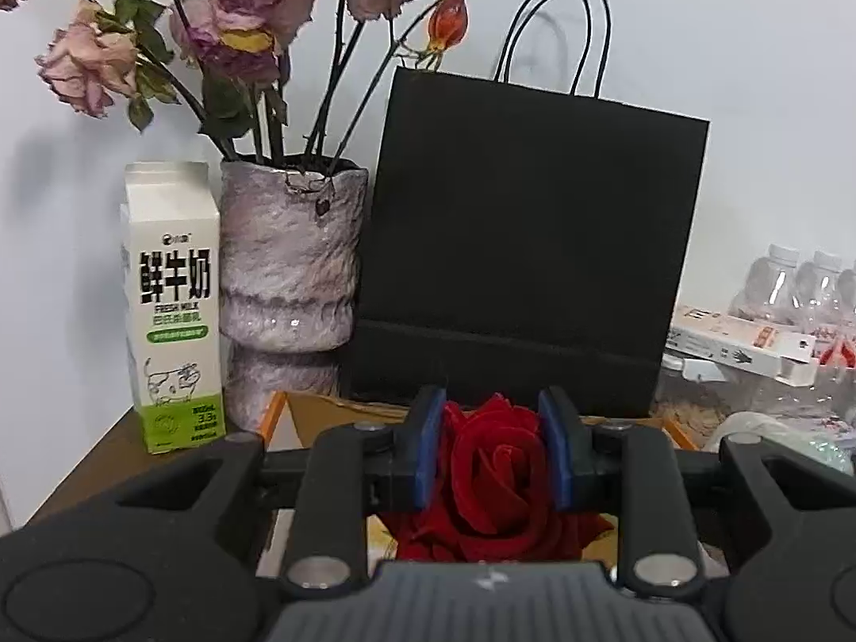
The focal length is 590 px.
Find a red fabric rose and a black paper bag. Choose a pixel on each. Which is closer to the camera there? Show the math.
Red fabric rose: pixel (489, 510), depth ~ 11.5 cm
Black paper bag: pixel (529, 228), depth ~ 45.8 cm
Comparison: 11.5 < 45.8
Closer to the camera: red fabric rose
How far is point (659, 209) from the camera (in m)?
0.45
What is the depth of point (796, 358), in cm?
45.2
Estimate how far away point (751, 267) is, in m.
0.60
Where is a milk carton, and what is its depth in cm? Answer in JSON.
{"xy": [168, 213], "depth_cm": 39.2}
